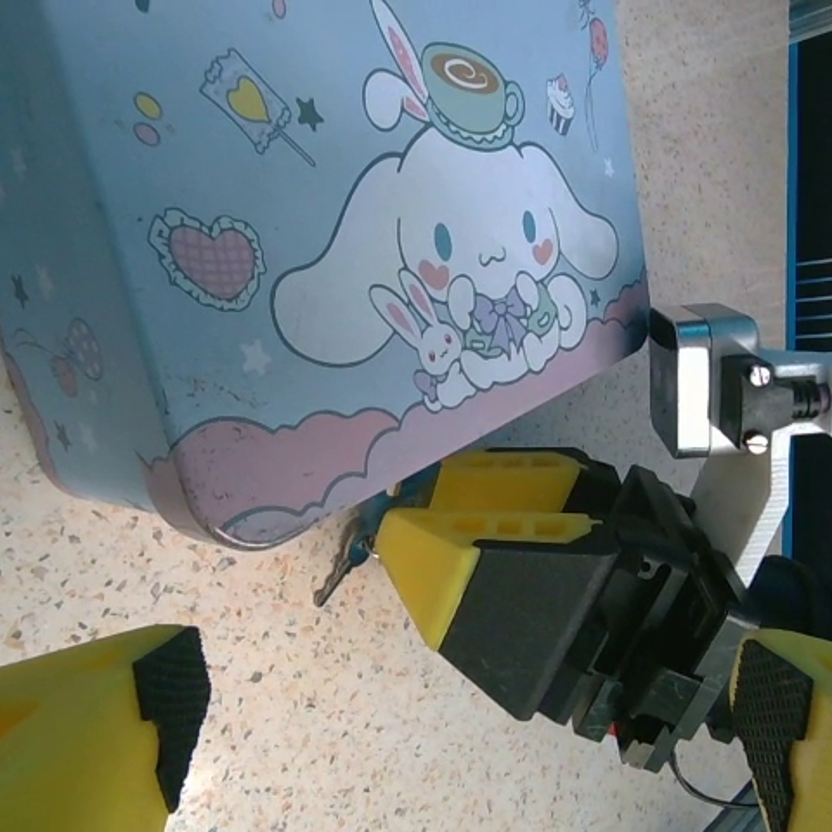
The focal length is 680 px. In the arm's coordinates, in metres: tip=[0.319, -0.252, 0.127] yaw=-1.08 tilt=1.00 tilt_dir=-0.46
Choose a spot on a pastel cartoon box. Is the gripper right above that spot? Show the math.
Pastel cartoon box: pixel (295, 247)
Where the gripper would land: (102, 564)
Gap right in the picture ~ 0.001 m
Gap up in the picture ~ 0.065 m
Picture right, in the arm's axes = (cos(yaw), sin(yaw)) = (cos(-1.08), sin(-1.08)) = (0.471, -0.882)
Picture up, in the arm's axes = (-sin(yaw), cos(yaw)) = (0.882, 0.471)
Move = gap right * picture right + gap up * picture up = 0.001 * (0.471, -0.882) + 0.065 * (0.882, 0.471) = (0.058, 0.030) m
Target = tip + move = (0.319, -0.252) + (0.058, 0.030) = (0.377, -0.222) m
Length of the move = sqrt(0.058**2 + 0.030**2) = 0.065 m
Lined up (within 0.02 m)? 0.065 >= 0.02, so no
